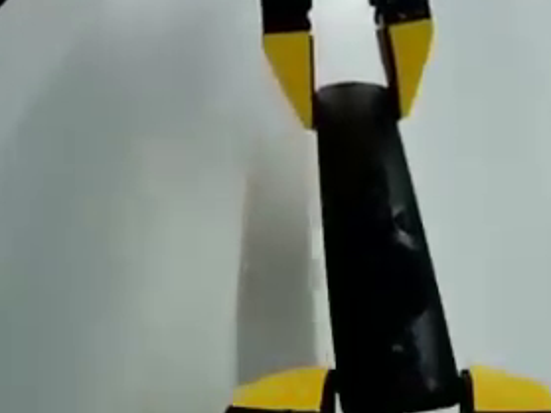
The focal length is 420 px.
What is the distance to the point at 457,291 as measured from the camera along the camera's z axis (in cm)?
22.1

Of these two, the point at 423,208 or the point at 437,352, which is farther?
the point at 423,208

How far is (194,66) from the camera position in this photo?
0.29 metres

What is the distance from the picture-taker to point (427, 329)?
11.0 centimetres

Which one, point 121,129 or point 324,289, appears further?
point 121,129

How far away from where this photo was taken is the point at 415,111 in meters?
0.30

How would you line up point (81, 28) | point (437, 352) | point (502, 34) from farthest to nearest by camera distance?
point (502, 34)
point (81, 28)
point (437, 352)

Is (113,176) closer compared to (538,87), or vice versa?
(113,176)

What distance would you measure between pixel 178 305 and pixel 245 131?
0.393 ft

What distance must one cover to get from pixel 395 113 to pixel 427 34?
0.04 m

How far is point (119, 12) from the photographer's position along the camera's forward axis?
31.9 cm

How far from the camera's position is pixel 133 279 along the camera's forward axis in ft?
0.67

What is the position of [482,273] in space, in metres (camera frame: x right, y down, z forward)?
(0.123, 0.043, 0.229)

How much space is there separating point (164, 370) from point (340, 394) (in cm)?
10.4

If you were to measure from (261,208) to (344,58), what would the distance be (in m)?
0.16

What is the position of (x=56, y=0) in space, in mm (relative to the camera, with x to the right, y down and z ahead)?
(-219, -175, 318)

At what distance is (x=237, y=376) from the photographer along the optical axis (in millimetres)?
184

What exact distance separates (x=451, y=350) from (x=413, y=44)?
0.408ft

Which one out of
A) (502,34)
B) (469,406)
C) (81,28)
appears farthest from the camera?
(502,34)

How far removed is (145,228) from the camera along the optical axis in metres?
0.22

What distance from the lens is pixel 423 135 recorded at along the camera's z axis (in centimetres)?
28.9

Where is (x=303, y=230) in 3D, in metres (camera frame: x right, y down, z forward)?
(0.015, 0.013, 0.232)

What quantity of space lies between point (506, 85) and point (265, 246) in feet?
0.96
